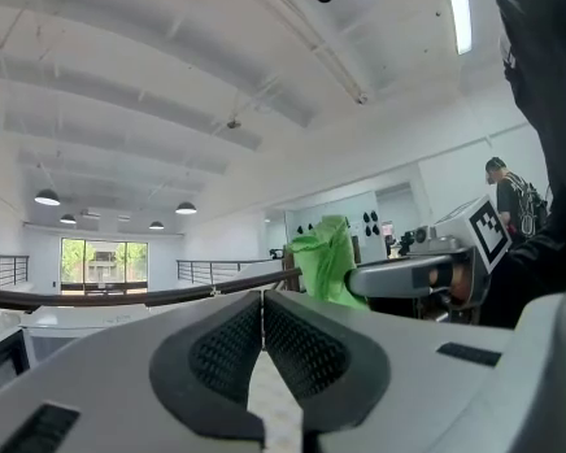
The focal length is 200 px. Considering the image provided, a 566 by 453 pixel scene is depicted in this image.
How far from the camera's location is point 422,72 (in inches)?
85.06

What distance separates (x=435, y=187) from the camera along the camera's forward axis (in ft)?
9.02

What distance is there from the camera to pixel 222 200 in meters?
4.94

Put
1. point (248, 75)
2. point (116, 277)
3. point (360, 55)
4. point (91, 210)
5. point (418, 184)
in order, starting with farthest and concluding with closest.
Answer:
point (116, 277)
point (91, 210)
point (418, 184)
point (248, 75)
point (360, 55)

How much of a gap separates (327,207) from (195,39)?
14.852ft

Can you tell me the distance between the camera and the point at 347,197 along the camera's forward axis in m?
4.83

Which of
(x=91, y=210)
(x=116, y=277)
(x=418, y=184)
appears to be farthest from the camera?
(x=116, y=277)

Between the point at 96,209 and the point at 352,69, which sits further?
the point at 96,209

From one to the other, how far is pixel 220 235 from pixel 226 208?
984 millimetres

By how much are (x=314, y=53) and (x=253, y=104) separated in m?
1.28

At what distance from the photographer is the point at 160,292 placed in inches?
36.07

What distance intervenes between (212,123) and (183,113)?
1.936 feet

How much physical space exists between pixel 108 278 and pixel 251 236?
4729 millimetres

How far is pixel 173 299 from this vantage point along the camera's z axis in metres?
0.94

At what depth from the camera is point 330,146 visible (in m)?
3.32

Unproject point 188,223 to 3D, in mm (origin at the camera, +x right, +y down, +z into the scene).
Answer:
(-2932, -30, 5739)

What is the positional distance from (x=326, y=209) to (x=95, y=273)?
7022mm

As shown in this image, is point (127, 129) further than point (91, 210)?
No

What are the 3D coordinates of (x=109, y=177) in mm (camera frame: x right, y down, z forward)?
(-4178, -1082, 3606)

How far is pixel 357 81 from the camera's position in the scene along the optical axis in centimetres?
231.9

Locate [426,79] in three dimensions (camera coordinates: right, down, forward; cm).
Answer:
(237.4, -222.1, 227.5)

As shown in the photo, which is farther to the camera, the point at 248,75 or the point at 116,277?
the point at 116,277

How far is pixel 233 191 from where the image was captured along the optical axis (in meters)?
4.72
